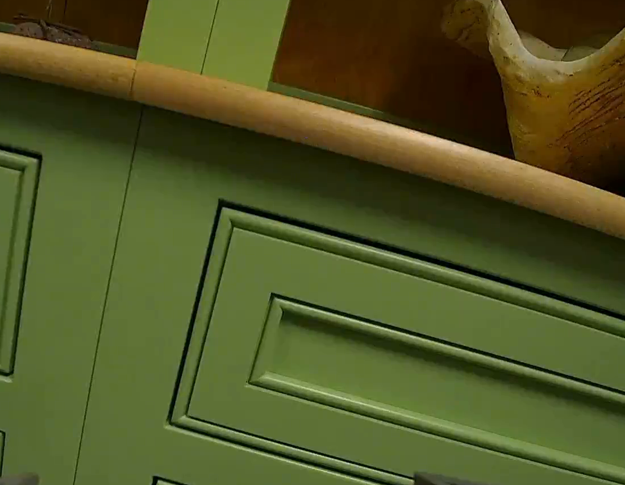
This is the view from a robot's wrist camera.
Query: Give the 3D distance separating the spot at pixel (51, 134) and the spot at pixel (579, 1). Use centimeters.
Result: Somewhere around 66.3 cm.
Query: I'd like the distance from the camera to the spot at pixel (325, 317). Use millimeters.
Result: 307 mm.
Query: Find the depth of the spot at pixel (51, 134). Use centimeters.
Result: I'd estimate 28.8 cm.
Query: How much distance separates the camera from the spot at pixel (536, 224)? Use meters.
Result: Close to 0.302 m.
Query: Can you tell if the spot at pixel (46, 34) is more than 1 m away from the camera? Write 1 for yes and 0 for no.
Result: 0
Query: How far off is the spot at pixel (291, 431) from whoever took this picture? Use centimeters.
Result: Its depth is about 31.8 cm.
